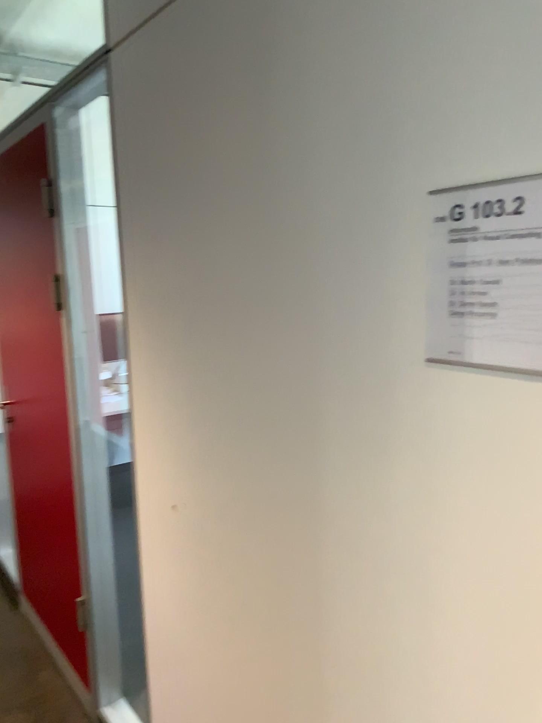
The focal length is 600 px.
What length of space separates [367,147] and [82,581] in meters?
1.87

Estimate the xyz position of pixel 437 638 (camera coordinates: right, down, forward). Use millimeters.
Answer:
(228, 386, 812)

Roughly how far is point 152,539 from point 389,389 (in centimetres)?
98

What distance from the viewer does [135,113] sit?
4.50 ft

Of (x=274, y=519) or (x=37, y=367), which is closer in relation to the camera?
(x=274, y=519)

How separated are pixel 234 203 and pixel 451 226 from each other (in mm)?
488

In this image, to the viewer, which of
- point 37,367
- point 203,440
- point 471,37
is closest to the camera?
point 471,37

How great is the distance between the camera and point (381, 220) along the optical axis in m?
0.81

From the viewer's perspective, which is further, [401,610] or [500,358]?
[401,610]

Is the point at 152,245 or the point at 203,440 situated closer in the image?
the point at 203,440

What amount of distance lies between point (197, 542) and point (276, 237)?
740mm

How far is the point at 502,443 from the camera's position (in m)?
0.70

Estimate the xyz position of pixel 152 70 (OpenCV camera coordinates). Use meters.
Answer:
(-0.25, -0.61, 1.29)

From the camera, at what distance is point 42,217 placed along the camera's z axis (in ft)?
7.09

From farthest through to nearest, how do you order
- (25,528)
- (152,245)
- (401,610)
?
(25,528) > (152,245) > (401,610)

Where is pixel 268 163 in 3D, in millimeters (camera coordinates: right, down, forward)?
(-3, -318, 1003)

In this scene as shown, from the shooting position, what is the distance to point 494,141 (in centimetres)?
67

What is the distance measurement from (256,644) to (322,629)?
0.79 feet

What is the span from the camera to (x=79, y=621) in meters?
2.17

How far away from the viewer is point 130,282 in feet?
4.90

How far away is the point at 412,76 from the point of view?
0.75 m

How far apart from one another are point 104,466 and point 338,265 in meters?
1.43

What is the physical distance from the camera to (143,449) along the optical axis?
60.6 inches
